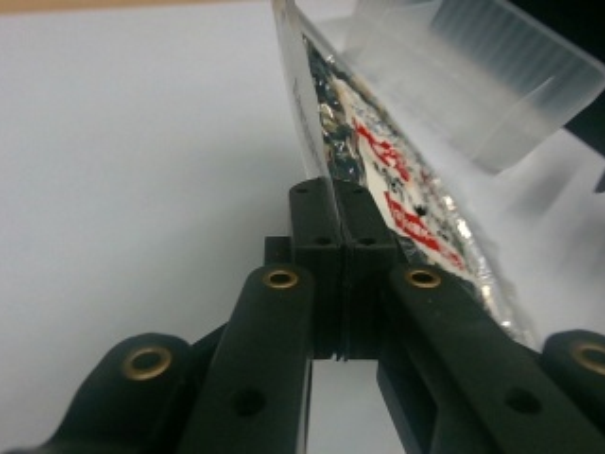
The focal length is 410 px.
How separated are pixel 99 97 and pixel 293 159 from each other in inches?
5.63

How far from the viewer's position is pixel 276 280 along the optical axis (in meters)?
0.080

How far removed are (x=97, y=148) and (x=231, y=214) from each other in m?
0.094

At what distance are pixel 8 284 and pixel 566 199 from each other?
1.540 ft

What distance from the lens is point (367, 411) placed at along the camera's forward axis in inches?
8.21

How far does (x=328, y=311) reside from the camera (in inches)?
3.50

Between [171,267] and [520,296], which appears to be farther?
[520,296]

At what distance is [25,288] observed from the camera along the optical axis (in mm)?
189

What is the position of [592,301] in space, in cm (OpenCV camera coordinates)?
(23.3, 6.0, 32.9)

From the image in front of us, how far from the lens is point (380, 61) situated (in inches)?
16.29

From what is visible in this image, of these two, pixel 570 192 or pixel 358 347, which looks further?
pixel 570 192

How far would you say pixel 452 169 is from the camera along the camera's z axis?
380 mm

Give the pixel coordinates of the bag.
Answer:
(390,159)

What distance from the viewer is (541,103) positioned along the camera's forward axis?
1.437 feet

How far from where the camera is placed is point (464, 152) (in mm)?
403

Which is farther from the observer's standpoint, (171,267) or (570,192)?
(570,192)

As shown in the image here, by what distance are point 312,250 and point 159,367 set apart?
39 mm

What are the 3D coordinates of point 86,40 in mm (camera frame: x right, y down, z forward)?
(-168, -145, 315)
